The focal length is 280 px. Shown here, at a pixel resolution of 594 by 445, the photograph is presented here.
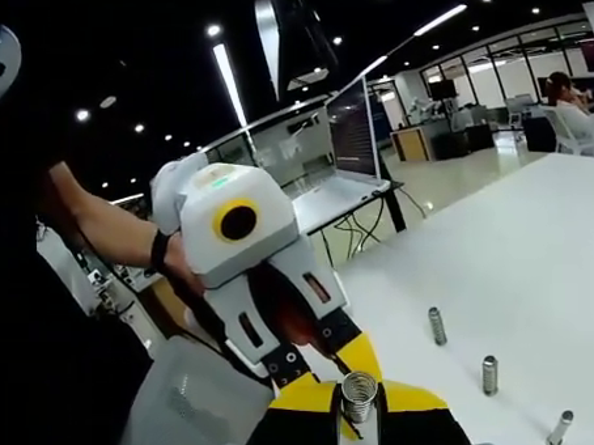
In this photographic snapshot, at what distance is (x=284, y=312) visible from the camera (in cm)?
19.3

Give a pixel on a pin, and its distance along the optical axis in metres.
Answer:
[489,374], 0.184 metres

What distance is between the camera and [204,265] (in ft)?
0.533

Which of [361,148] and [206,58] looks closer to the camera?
[361,148]

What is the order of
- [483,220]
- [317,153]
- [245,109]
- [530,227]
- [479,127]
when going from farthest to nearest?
[317,153], [245,109], [479,127], [483,220], [530,227]

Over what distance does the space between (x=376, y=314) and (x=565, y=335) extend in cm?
29.9

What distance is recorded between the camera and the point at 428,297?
15.60 inches

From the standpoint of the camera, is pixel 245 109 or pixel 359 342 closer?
pixel 359 342

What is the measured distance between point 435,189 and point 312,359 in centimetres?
334.2

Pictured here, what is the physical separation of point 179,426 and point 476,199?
823mm

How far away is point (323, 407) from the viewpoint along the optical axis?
7.9cm

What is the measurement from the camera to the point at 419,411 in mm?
69

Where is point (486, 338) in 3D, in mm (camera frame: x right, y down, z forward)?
(232, 141, 264)

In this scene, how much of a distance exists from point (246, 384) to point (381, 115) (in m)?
6.215

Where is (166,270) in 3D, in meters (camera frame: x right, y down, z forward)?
(-0.141, 0.045, 0.271)

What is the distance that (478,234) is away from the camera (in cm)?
49.1

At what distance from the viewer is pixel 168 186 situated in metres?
0.164

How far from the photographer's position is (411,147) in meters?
4.940
